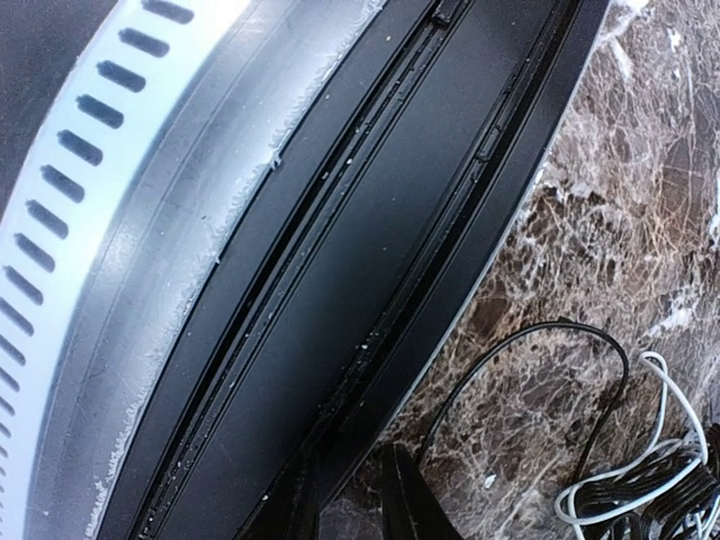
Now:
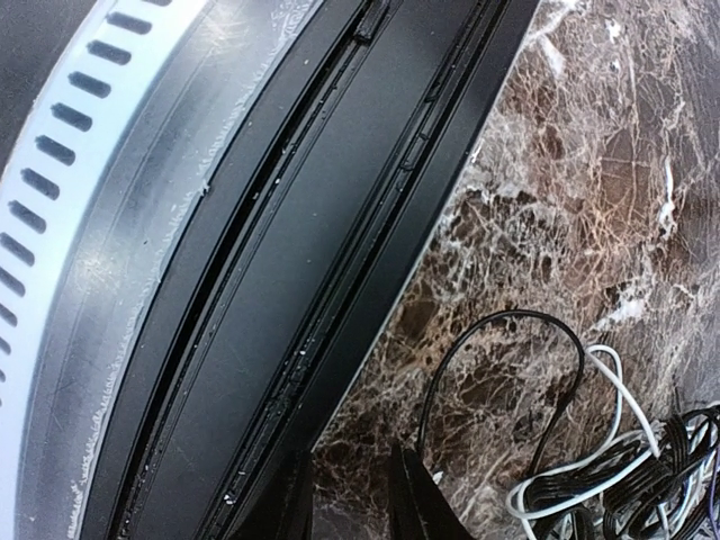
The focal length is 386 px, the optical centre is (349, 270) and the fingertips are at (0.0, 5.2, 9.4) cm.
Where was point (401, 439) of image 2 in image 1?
[459, 441]
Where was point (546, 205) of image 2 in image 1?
[613, 207]
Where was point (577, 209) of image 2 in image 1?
[640, 214]
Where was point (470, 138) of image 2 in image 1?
[548, 134]
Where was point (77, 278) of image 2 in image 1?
[118, 254]
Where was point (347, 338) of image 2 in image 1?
[416, 333]
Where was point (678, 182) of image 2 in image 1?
out of view
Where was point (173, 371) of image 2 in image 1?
[219, 362]
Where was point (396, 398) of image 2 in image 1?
[460, 398]
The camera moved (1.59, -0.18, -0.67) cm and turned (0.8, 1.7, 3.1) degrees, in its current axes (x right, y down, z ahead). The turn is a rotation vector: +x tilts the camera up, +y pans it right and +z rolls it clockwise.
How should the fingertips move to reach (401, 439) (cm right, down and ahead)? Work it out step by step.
Match in image 1: (459, 441)
Lens distortion: too large to triangulate
Depth by eye ~ 10.7 cm
Right of the camera ~ 1.5 cm
Down from the camera ~ 5.0 cm
From the fingertips = (right, down, depth) - fingertips = (1.5, 5.0, 10.7) - (0.0, 5.2, 9.4) = (1.5, -0.2, 1.3) cm
Between the fingers? maybe
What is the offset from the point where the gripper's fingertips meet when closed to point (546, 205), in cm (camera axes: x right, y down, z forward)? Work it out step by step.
Match in image 1: (613, 207)
Lens distortion: too large to triangulate
Depth by eye ~ 10.7 cm
Right of the camera ~ 6.0 cm
Down from the camera ~ -2.0 cm
From the fingertips = (right, down, depth) - fingertips = (6.0, -2.0, 10.7) - (0.0, 5.2, 9.4) = (6.0, -7.2, 1.3) cm
Between the fingers? no
